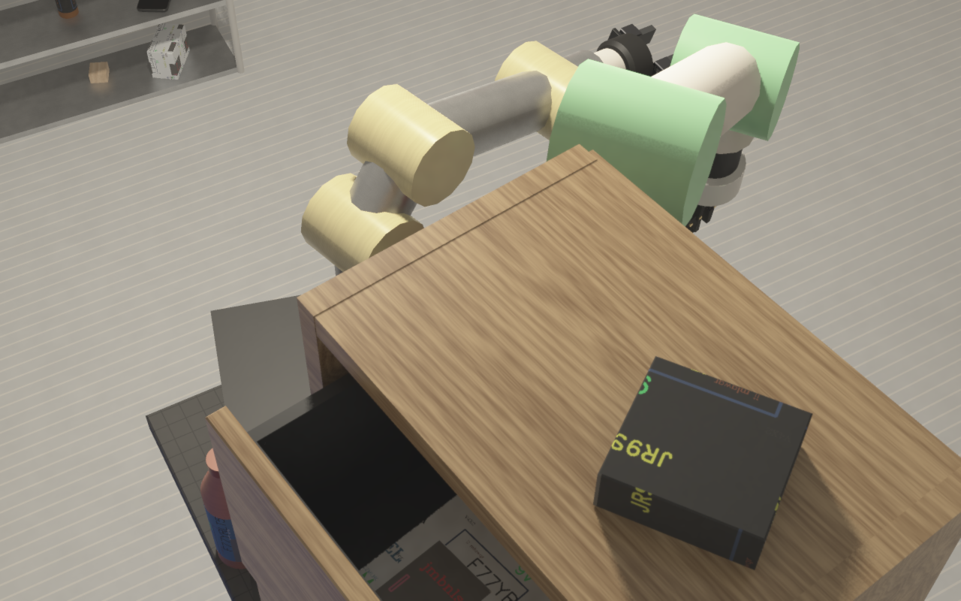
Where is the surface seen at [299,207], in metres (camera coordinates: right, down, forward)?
(-0.395, -0.203, 2.843)

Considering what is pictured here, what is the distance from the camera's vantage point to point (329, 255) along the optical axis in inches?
54.85

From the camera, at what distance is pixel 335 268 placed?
4.699 feet

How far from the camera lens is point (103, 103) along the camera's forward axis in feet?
9.952

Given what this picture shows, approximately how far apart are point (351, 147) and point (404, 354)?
76.2cm

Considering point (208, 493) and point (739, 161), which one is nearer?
point (208, 493)

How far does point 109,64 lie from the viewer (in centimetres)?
312.3

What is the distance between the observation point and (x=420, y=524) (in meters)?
0.734

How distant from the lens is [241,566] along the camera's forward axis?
1329mm

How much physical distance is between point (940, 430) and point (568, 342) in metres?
2.019

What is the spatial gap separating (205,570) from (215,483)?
1101 mm

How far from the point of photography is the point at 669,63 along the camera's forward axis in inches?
64.60

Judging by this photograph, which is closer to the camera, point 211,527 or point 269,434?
point 269,434

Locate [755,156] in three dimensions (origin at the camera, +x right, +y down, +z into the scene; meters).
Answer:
(0.628, -0.328, 2.966)

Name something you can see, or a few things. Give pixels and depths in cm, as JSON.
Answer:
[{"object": "box", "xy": [702, 461], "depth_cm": 57.9}]

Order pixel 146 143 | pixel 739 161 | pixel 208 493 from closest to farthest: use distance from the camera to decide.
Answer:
pixel 208 493 → pixel 739 161 → pixel 146 143

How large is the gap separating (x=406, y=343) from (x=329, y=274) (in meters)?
2.083

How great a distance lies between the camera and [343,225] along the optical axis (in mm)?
1369
